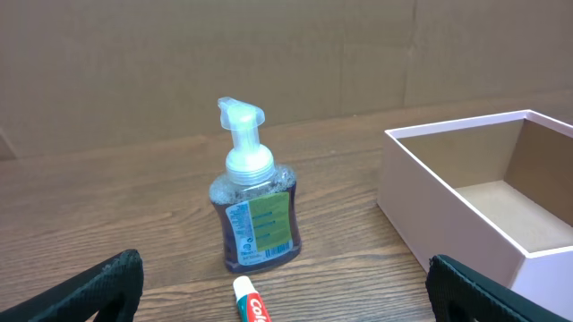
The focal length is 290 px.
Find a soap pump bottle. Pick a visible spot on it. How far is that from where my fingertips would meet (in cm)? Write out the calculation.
Where the fingertips would meet: at (284, 264), depth ≈ 9.5 cm
Soap pump bottle: at (252, 191), depth ≈ 25.3 cm
Forward = object depth − fingertip depth = 25.3 − 9.5 = 15.8 cm
Right of the fingertips ≈ -3.0 cm
Down from the fingertips ≈ -0.8 cm
Distance = √(forward² + right² + down²) = √(15.8² + (-3.0)² + (-0.8)²) = 16.1 cm
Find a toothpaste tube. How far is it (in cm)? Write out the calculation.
Pixel: (247, 304)
Edge pixels: (238, 306), (260, 297)
Span in the image = √((260 − 238)² + (306 − 297)²) = 24 px
Real span ≈ 2.0 cm
Depth = focal length × real span / span in the image = 290 × 2.0 / 24 = 24.2 cm
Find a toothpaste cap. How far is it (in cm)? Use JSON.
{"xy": [243, 287], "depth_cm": 26.3}
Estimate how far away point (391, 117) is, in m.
0.612
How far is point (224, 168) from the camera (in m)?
0.485
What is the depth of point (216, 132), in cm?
61.3
